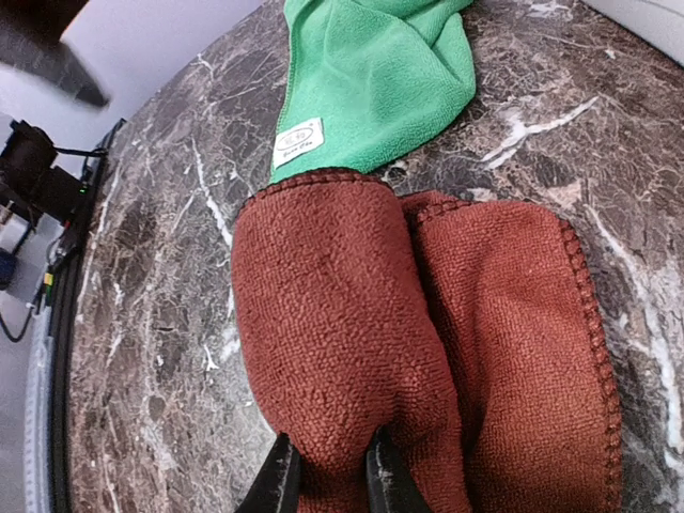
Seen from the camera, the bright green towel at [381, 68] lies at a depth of 182 mm.
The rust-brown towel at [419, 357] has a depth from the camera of 88 mm.
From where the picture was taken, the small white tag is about 210 mm away.
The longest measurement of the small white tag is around 33 mm.
